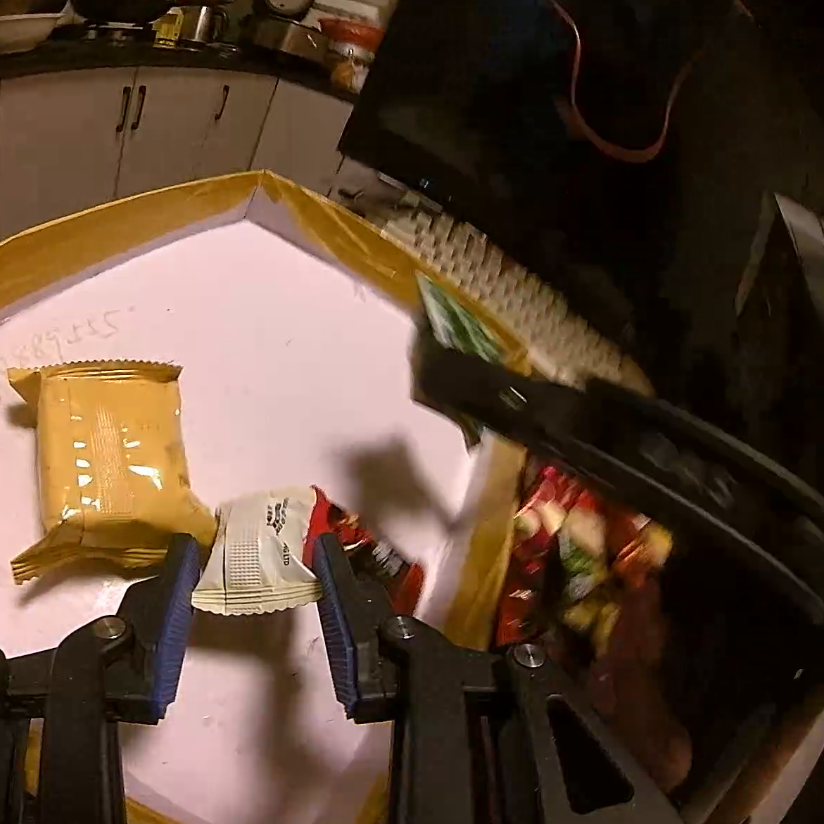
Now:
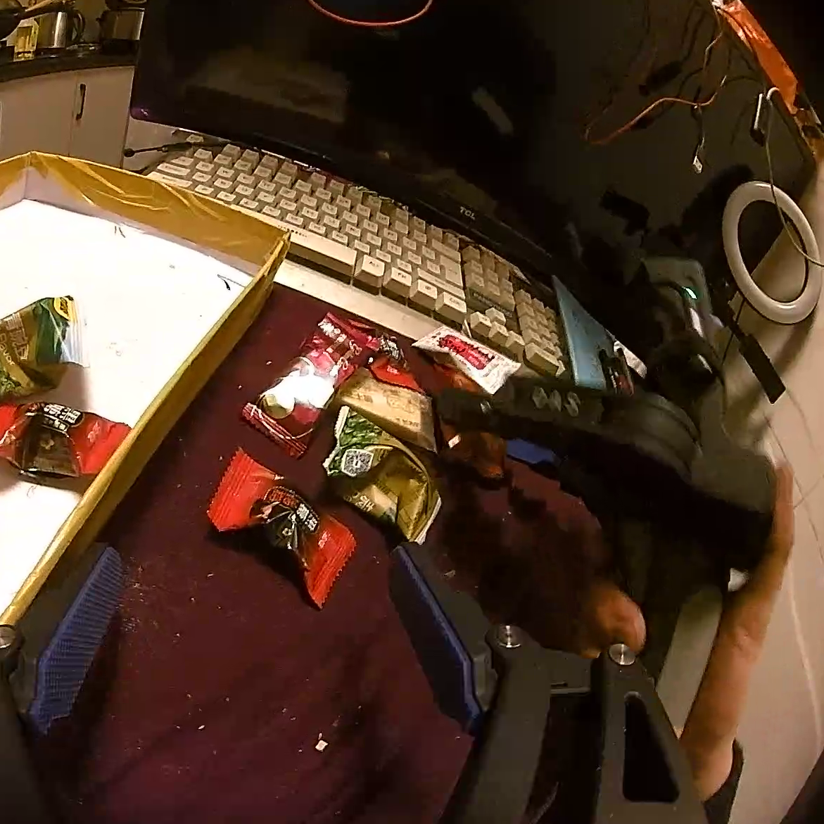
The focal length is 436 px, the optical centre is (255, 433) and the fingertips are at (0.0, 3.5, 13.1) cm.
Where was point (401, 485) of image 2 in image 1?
[599, 606]
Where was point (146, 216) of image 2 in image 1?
[382, 281]
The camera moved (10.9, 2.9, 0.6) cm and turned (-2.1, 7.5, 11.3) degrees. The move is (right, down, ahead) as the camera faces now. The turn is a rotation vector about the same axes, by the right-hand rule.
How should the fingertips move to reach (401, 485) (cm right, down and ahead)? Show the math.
Same point in image 1: (599, 606)
Lens distortion: too large to triangulate
Depth ≈ 18.3 cm
Right of the camera ≈ 6.4 cm
Down from the camera ≈ 2.3 cm
Offset = (right, down, depth) − fingertips = (6.4, 2.3, 18.3) − (0.0, 3.5, 13.1) = (6.4, -1.2, 5.2) cm
Is that point where the fingertips would close? no
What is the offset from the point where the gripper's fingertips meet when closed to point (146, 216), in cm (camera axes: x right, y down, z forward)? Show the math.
Same point in image 1: (382, 281)
Lens distortion: too large to triangulate
Depth ≈ 27.9 cm
Right of the camera ≈ -7.9 cm
Down from the camera ≈ -15.6 cm
Offset = (right, down, depth) − fingertips = (-7.9, -15.6, 27.9) − (0.0, 3.5, 13.1) = (-7.9, -19.1, 14.8) cm
Is that point where the fingertips would close? no
